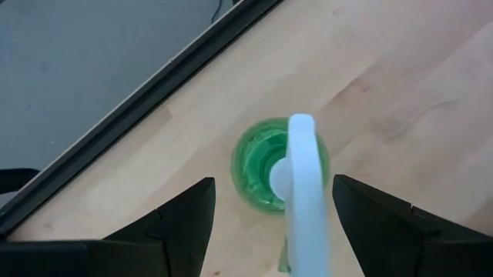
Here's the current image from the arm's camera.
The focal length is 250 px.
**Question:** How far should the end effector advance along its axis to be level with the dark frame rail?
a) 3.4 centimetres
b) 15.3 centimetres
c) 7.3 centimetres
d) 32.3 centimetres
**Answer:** b) 15.3 centimetres

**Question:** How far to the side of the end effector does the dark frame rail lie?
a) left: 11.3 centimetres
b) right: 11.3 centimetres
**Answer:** a) left: 11.3 centimetres

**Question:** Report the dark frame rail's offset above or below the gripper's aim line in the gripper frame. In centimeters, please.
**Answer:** Up: 0.8 centimetres.

